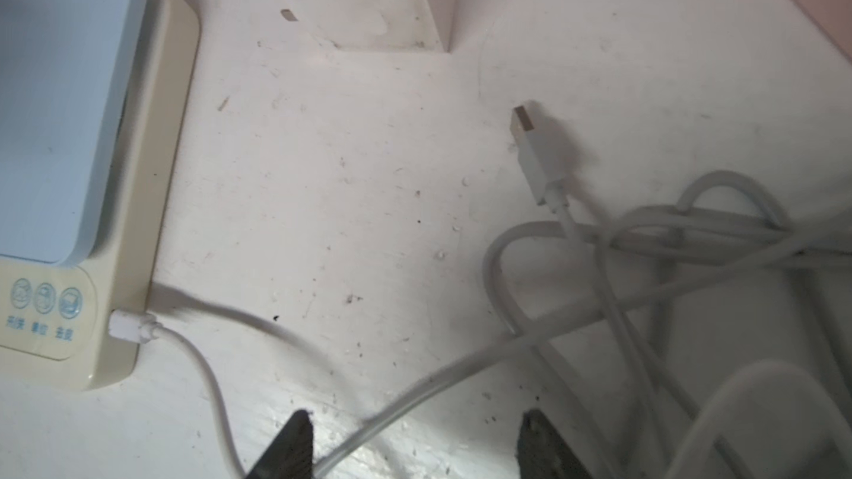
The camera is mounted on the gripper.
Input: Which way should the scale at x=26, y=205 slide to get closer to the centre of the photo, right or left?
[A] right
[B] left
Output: A
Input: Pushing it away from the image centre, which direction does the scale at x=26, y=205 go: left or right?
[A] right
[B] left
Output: B
